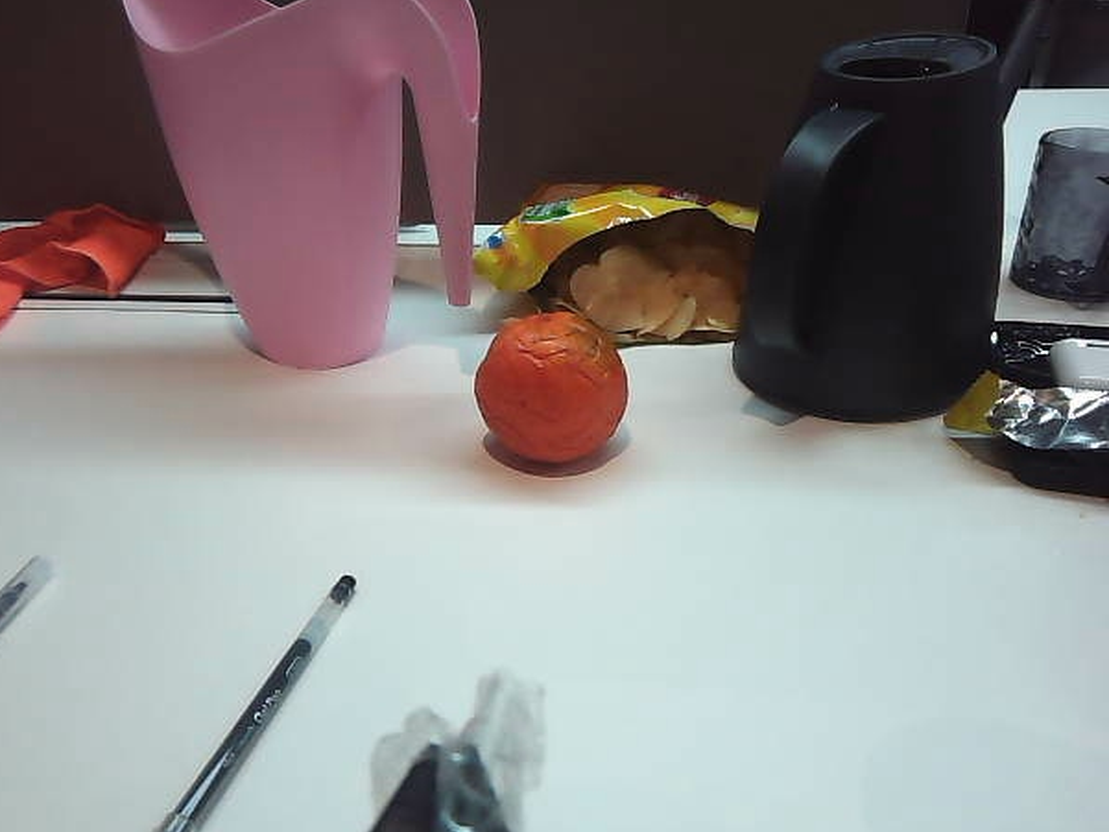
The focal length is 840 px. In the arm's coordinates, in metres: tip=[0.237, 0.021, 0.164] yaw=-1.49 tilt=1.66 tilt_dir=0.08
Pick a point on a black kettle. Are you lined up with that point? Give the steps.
Black kettle: pixel (879, 225)
Spot straight below the gripper: below the image
Offset right in the image ~ 0.165 m
Offset up in the image ~ 0.332 m
Image right, in the arm's axes = (cos(yaw), sin(yaw)) = (cos(-1.49), sin(-1.49)) = (0.081, -0.997)
Image up, in the arm's axes = (-sin(yaw), cos(yaw)) = (0.997, 0.081)
Move = offset right * image right + offset up * image up = 0.165 * (0.081, -0.997) + 0.332 * (0.997, 0.081) = (0.344, -0.138) m
Goal = tip + move = (0.237, 0.021) + (0.344, -0.138) = (0.581, -0.117) m
Distance to move = sqrt(0.344**2 + (-0.138)**2) = 0.371 m
Lined up (within 0.02 m)? 0.371 >= 0.02, so no
